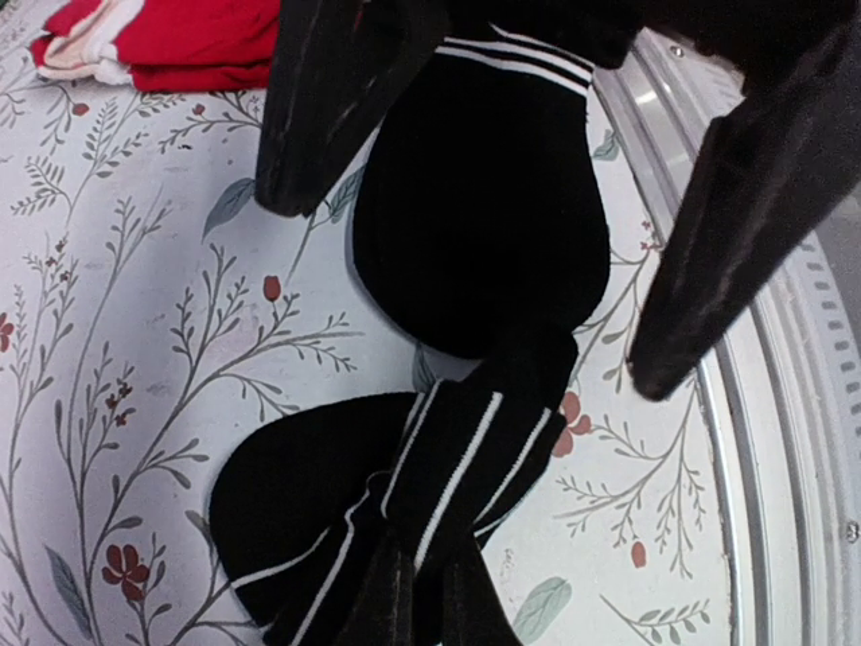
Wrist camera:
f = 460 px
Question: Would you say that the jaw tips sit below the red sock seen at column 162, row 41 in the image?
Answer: yes

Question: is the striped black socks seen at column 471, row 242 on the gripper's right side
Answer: yes

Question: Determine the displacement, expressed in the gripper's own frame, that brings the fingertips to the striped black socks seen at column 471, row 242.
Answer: right by 13 mm / up by 49 mm / forward by 70 mm

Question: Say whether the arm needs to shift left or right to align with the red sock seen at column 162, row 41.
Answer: left

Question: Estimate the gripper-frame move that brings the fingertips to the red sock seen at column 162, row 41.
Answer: left by 112 mm / up by 128 mm / forward by 119 mm

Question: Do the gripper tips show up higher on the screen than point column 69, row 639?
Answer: yes

